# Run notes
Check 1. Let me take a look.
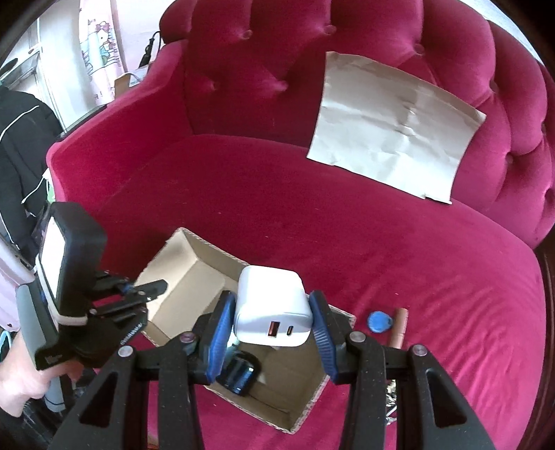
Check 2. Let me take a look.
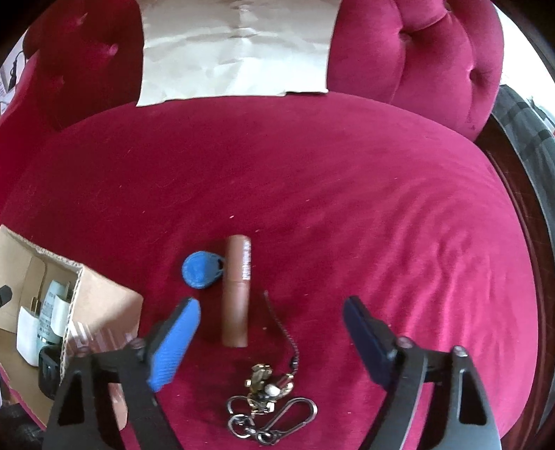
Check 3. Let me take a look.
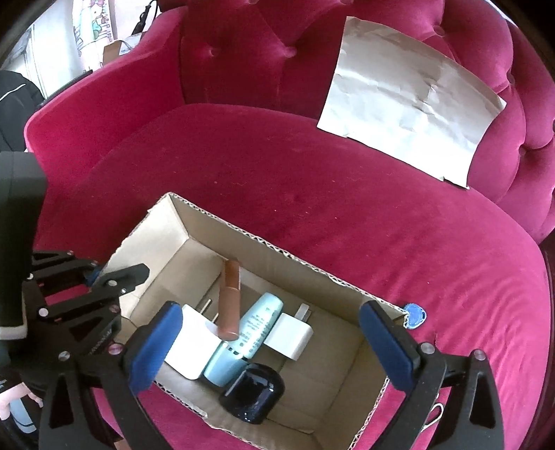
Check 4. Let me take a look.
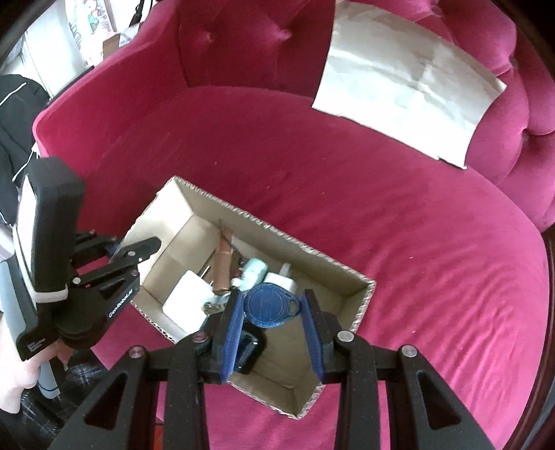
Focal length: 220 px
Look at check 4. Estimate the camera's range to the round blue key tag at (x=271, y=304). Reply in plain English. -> That's 119mm.
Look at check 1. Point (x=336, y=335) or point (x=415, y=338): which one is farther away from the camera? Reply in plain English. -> Point (x=415, y=338) sits farther back.
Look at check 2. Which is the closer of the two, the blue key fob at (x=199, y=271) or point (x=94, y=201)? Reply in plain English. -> The blue key fob at (x=199, y=271), by the look of it.
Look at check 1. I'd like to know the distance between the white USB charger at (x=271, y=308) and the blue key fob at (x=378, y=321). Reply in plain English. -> Just about 184mm.
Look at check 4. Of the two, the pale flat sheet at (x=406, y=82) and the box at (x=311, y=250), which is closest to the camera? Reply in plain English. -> The box is closer to the camera.
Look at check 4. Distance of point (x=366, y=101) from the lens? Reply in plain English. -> Depth: 316mm.
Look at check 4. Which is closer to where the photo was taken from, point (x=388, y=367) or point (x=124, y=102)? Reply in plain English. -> Point (x=388, y=367) is nearer.
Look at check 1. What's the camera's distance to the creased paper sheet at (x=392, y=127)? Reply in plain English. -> Somewhere near 342mm.
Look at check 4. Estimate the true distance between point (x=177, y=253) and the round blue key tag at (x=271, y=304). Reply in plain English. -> About 160mm, straight-line.
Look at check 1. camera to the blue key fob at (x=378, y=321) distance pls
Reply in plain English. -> Maybe 216mm.
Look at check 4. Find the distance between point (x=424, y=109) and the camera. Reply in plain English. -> I'd estimate 278mm.
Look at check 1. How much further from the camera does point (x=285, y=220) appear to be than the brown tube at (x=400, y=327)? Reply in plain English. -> I'd say 117mm.
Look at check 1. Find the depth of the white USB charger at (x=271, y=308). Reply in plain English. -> Its depth is about 101mm.
